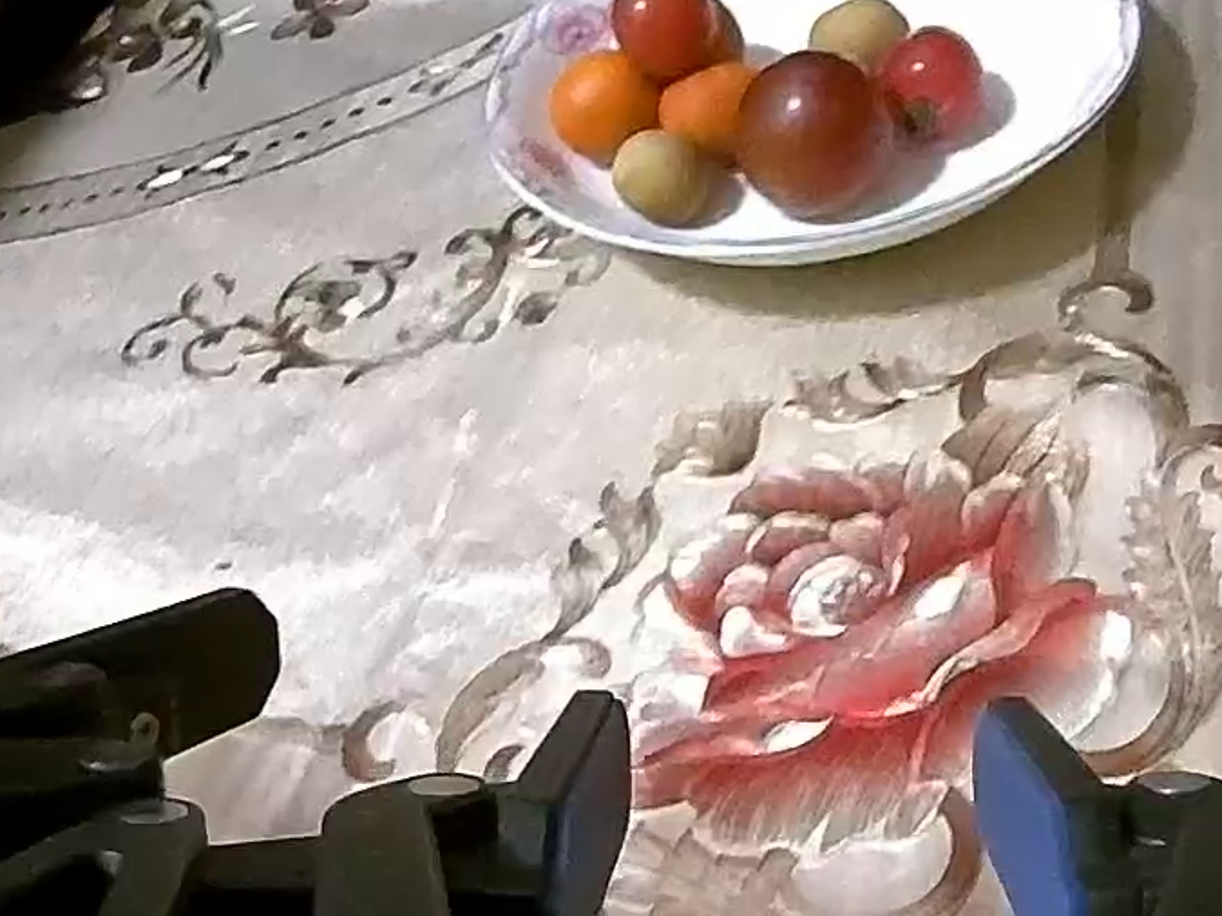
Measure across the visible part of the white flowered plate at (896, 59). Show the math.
True span ≈ 17.8 cm
Edge pixels: (485, 111), (1139, 29)
Apparent span = √((1139 - 485)² + (111 - 29)²) = 659 px
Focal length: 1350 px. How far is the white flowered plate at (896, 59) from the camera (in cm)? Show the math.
Distance from the camera = focal length × true span / apparent span = 1350 × 17.8 / 659 = 36.5 cm
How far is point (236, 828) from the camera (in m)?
0.252
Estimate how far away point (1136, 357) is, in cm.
29.8
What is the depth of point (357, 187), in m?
0.398
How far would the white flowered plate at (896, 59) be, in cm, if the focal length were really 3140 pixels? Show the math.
Distance from the camera = focal length × true span / apparent span = 3140 × 17.8 / 659 = 84.8 cm
